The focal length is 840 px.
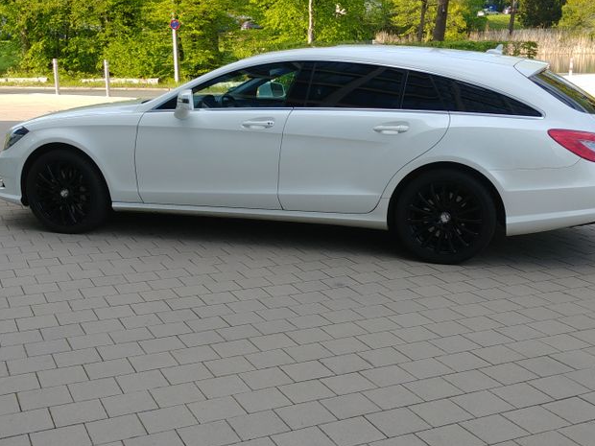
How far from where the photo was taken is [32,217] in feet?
27.7

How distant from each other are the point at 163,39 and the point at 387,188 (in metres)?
35.3

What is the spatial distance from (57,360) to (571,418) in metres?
2.75

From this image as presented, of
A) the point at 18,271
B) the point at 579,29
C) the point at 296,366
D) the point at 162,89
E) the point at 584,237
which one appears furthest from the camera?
the point at 579,29

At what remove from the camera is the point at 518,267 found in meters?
6.62

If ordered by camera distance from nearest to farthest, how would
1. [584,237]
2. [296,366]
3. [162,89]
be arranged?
[296,366], [584,237], [162,89]

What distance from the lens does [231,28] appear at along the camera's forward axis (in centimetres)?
4134

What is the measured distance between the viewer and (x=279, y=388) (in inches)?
169

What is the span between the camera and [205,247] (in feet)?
23.6

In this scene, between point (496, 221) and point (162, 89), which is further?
point (162, 89)

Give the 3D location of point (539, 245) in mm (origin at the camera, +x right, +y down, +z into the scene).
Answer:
(2127, 194, 7315)

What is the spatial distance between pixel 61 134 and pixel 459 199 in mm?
3479

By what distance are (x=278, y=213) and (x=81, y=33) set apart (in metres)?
39.2

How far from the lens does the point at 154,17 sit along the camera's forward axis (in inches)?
1531

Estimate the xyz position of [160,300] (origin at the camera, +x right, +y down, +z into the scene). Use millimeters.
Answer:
(-938, 534, 5741)

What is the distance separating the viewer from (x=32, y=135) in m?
7.47

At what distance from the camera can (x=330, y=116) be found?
6720 mm

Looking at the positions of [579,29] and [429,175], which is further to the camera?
[579,29]

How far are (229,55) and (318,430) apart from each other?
40.1 metres

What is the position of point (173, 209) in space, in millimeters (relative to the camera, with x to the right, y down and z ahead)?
(-1075, -116, 7247)

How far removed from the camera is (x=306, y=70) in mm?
6894

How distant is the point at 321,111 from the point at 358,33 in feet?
116
